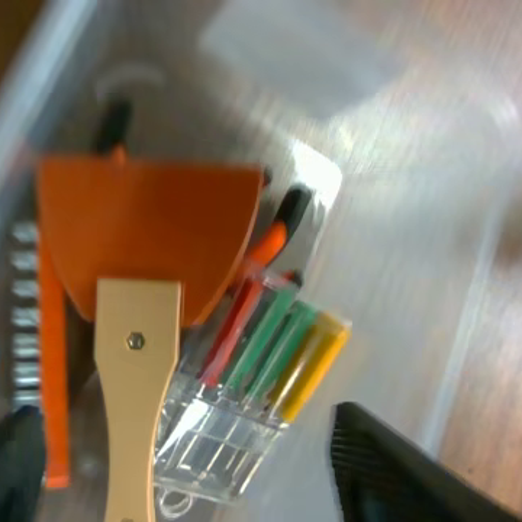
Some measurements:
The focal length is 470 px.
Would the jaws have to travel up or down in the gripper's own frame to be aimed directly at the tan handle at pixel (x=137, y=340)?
Go down.
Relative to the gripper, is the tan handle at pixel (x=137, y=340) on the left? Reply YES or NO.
YES.
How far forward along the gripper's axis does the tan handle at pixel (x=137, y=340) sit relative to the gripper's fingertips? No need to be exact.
The tan handle at pixel (x=137, y=340): 0.09 metres.
